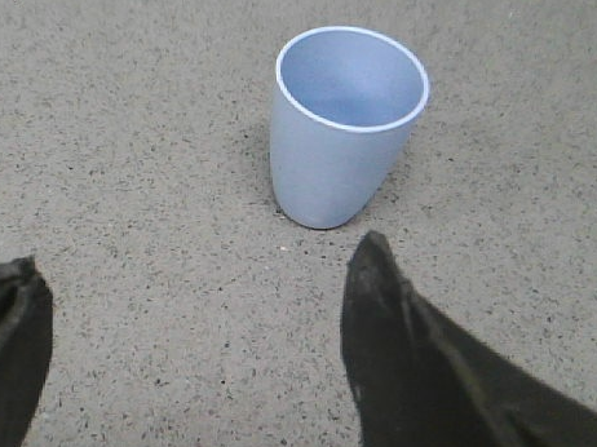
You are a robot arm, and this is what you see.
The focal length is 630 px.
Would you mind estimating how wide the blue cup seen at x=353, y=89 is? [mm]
73 mm
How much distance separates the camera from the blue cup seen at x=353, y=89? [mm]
376 mm
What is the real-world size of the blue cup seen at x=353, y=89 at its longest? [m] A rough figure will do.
0.11 m
